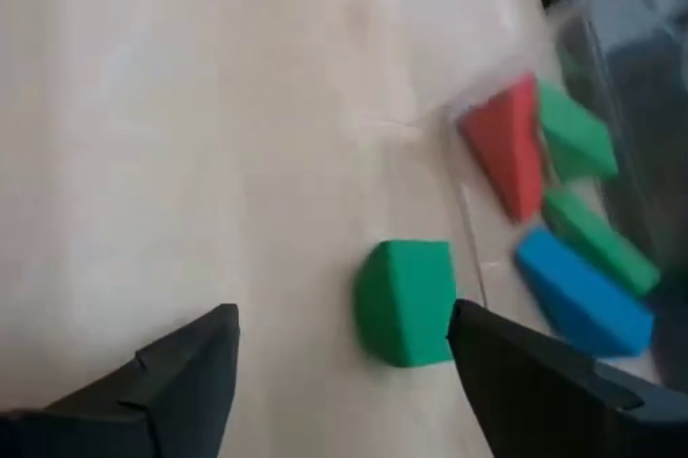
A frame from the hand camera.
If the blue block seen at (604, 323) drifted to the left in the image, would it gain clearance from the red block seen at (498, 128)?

No.

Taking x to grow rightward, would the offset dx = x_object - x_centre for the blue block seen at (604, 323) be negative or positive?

Positive.

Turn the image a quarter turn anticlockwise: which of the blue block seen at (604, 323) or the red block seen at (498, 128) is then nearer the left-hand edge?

The red block.

